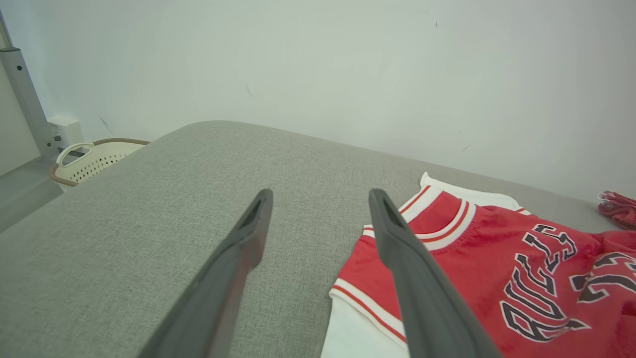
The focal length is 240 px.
Tell me if point [476, 177] is farther away than point [259, 94]. Answer: No
From the camera, how far is point [540, 113], in cm? A rough figure will do. Answer: It's roughly 54 centimetres from the lens.
I need to know which of point [507, 138] and point [240, 202] is farther from the camera. Answer: The farther one is point [507, 138].
What's the depth to point [149, 15], in cm? A rough figure will do. Answer: About 54 centimetres.
